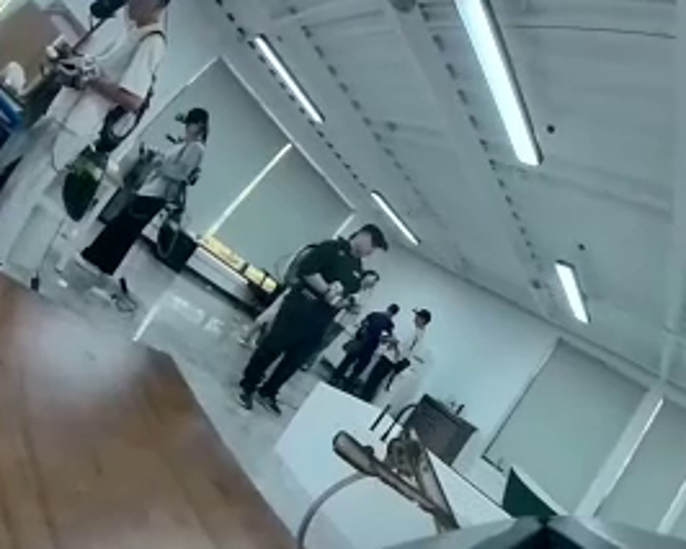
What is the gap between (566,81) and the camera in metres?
1.976

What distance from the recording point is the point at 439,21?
2441mm

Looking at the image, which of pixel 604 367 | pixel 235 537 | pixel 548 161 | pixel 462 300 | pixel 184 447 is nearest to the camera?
pixel 235 537

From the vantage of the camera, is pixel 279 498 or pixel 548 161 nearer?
pixel 279 498

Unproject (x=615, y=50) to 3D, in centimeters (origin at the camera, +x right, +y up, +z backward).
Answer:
(125.7, 124.2, -154.3)

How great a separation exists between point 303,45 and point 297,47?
105 millimetres

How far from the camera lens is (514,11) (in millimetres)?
1892

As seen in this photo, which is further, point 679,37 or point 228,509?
point 679,37

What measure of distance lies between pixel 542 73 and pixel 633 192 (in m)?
1.060

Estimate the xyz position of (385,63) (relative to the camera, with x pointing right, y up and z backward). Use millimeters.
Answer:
(250, 1849, -3339)

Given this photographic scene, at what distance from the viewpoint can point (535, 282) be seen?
3.986 metres

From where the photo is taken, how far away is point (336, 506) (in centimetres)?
220.8

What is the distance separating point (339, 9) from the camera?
3174 millimetres

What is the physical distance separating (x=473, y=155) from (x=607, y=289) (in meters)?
2.004

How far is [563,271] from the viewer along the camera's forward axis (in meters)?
3.149

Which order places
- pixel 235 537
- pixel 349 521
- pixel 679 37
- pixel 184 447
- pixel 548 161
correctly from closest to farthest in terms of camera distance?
pixel 235 537 → pixel 184 447 → pixel 679 37 → pixel 349 521 → pixel 548 161

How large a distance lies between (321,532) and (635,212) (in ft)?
9.878

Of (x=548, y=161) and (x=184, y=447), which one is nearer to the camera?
(x=184, y=447)

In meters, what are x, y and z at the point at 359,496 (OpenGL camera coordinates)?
(0.014, -1.269, -2.137)

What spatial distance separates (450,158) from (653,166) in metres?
2.180

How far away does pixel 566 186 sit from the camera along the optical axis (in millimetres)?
2754

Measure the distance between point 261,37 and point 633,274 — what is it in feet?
14.620

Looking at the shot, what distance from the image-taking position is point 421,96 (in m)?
3.364
